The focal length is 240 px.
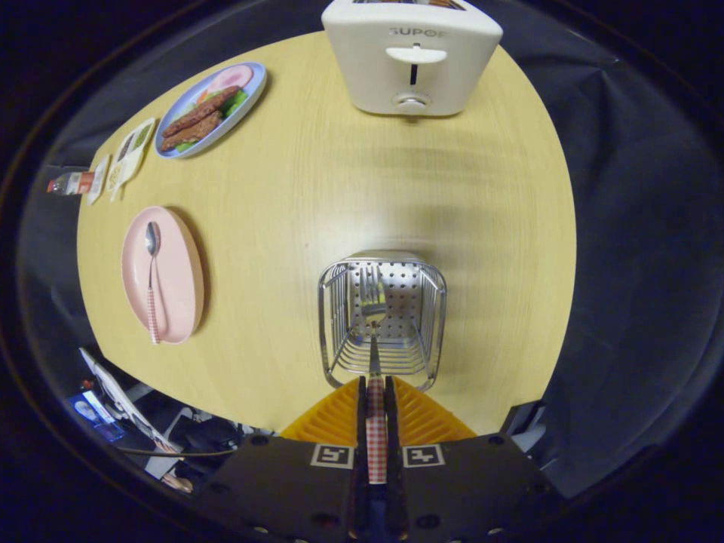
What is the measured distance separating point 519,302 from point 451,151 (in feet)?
0.697

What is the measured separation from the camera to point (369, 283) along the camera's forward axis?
0.775 ft

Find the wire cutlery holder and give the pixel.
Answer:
(422, 320)

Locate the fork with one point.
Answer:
[373, 301]

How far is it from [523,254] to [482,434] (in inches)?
13.04

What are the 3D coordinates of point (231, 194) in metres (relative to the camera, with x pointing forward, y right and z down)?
(0.251, -0.160, -0.107)

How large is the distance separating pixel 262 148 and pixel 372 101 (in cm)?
14.4

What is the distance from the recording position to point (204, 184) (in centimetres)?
25.0

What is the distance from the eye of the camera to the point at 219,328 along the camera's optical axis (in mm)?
279

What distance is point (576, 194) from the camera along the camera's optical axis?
8.09 inches

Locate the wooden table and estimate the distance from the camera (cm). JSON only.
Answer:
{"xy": [317, 188], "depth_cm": 24.4}

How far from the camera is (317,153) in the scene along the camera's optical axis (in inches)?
9.33

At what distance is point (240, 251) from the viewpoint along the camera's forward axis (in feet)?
0.857

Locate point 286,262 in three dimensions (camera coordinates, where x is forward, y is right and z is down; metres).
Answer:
(0.259, -0.084, -0.012)

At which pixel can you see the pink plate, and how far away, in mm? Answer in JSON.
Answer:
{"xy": [178, 278], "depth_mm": 269}

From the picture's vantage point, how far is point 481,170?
221 mm

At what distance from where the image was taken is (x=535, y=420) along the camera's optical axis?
23.7 cm

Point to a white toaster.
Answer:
(412, 60)

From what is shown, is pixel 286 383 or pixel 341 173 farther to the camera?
pixel 286 383

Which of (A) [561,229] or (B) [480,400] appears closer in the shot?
(A) [561,229]

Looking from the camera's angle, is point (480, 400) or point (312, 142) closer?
point (312, 142)
